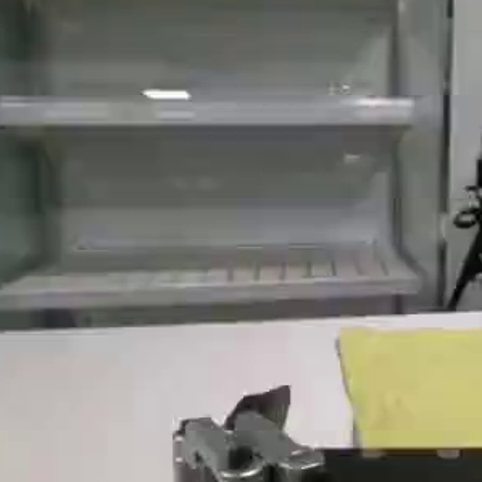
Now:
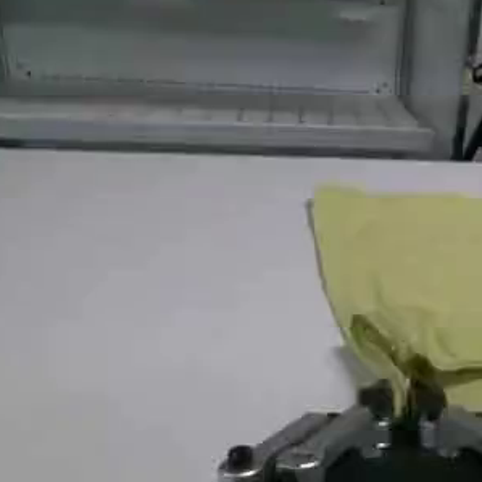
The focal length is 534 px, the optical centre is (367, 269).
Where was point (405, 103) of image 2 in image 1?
[398, 250]
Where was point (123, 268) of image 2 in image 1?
[182, 422]
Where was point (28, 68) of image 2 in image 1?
[79, 242]
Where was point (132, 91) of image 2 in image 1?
[167, 257]
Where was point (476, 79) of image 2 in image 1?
[459, 225]
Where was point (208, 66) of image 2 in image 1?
[230, 231]
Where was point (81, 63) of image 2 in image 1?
[124, 236]
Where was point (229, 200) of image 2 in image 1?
[253, 362]
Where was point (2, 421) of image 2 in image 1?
out of view
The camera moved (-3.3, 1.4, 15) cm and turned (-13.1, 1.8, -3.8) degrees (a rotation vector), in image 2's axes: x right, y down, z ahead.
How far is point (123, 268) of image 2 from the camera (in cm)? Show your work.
In image 1: (182, 422)
Lens distortion: small
Corrected for the turn = (182, 422) rotated by (13.1, -1.8, 3.8) degrees = (164, 284)
Parallax in x = 164 - 123 = 41 px
Pixels from centre = 164 - 367 = -203 px
Depth = (focal length * move right - pixels from centre * move ahead) / parallax = (534 * (-3.3) - (-203) * 15) / 41 = (-1762.2 - (-3045)) / 41 = 1282.8 / 41 = 31.3 cm
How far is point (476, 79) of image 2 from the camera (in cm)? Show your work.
In image 1: (459, 225)
Lens distortion: small
Corrected for the turn = (459, 225) rotated by (13.1, -1.8, 3.8) degrees = (452, 104)
Parallax in y = 104 - 79 = 25 px
Pixels from centre = 104 - 269 = -165 px
Depth = (focal length * move down - pixels from centre * move ahead) / parallax = (534 * 1.4 - (-165) * 15) / 25 = (747.6 - (-2475)) / 25 = 3222.6 / 25 = 128.9 cm
